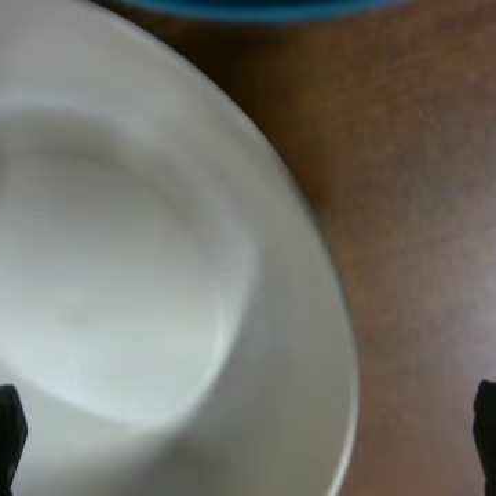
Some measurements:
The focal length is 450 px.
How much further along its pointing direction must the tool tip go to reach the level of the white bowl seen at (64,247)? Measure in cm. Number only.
8.1
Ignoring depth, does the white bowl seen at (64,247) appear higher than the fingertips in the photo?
yes
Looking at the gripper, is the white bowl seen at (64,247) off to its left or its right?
left
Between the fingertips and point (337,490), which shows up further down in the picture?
point (337,490)
